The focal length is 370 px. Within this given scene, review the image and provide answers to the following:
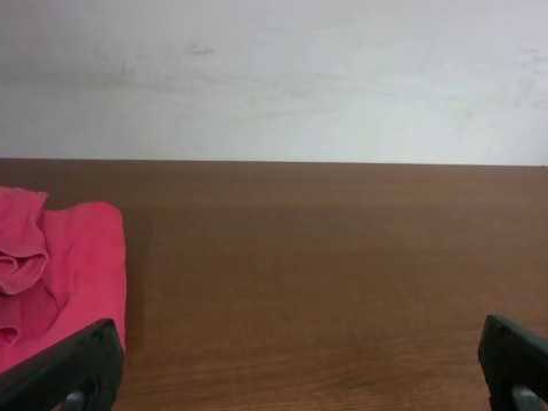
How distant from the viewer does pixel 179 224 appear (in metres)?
0.45

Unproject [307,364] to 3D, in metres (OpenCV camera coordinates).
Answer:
(0.027, 0.124, 0.286)

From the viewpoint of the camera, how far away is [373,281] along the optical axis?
1.230ft

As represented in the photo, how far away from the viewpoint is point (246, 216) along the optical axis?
475mm

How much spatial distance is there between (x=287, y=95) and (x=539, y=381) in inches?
21.85

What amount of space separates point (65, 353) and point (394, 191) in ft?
1.75

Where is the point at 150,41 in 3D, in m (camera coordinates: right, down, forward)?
(-0.172, -0.229, 0.531)

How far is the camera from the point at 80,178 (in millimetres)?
543

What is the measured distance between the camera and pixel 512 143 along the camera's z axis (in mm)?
653

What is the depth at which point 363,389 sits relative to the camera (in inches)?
10.57

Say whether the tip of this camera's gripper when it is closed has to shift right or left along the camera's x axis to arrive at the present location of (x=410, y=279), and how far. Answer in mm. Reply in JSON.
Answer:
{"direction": "right", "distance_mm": 137}

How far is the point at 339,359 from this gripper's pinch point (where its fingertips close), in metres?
0.22

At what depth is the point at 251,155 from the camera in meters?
0.63

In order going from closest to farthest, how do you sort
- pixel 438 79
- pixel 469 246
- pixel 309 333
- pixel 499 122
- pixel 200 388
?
pixel 200 388 < pixel 309 333 < pixel 469 246 < pixel 438 79 < pixel 499 122

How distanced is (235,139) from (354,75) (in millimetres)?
215

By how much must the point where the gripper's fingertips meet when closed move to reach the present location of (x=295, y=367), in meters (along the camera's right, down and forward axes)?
(0.010, 0.091, 0.189)

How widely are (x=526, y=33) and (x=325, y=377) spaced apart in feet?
2.02

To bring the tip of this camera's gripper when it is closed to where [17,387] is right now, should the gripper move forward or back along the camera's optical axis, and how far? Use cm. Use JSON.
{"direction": "back", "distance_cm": 2.9}

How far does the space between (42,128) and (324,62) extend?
43.5cm

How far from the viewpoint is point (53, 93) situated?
1.826ft

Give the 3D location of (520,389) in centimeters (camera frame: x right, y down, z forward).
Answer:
(5.4, 4.1, 7.7)

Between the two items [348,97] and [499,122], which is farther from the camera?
[499,122]

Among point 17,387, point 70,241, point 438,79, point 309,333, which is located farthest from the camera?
point 438,79

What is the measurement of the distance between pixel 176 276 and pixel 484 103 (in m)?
0.57

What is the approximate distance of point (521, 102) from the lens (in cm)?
61.5

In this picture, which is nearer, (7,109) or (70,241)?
(70,241)
